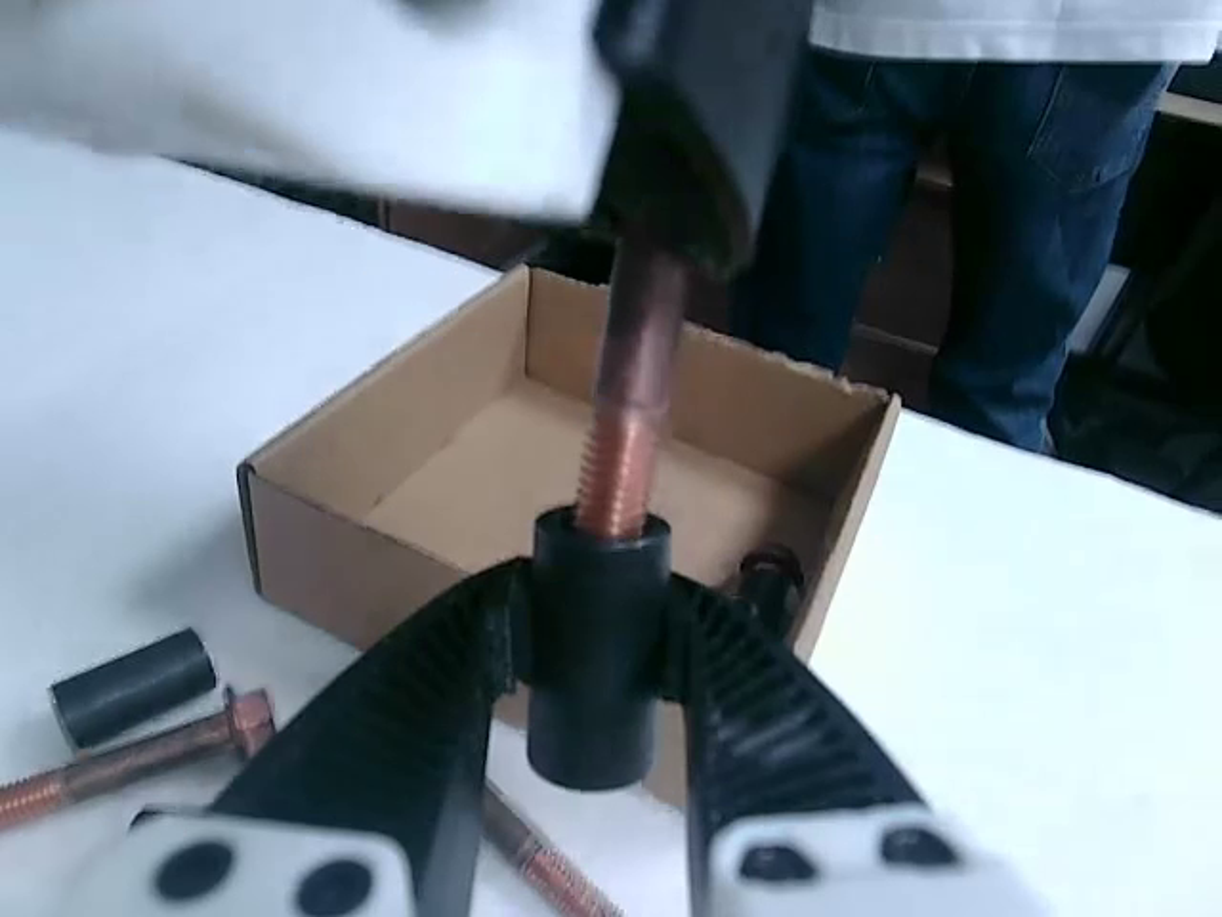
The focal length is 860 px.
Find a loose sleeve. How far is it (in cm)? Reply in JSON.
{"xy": [132, 684], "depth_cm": 22.1}
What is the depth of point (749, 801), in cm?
8.3
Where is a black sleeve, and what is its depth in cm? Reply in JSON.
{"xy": [594, 669], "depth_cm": 12.4}
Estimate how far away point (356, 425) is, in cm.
28.6
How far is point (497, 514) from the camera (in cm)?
31.2
